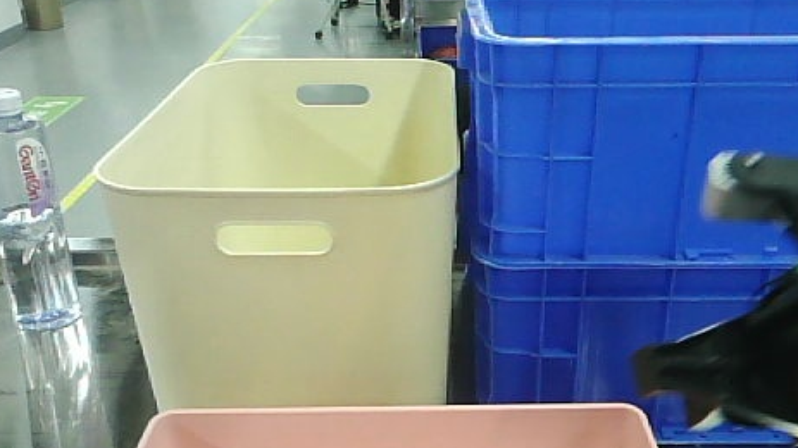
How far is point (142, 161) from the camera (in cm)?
66.6
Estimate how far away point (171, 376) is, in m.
0.632
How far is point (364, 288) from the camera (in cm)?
59.1
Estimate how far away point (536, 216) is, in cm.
59.6
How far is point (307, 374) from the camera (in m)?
0.624
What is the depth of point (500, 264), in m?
0.610
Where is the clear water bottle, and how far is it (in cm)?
(18, 164), 78.4 cm
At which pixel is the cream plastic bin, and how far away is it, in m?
(286, 235), 0.948 m
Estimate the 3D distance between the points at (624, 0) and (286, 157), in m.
0.382
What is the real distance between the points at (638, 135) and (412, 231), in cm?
16.6
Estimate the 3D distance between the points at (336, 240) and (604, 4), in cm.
41.4
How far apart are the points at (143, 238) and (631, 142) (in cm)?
33.6
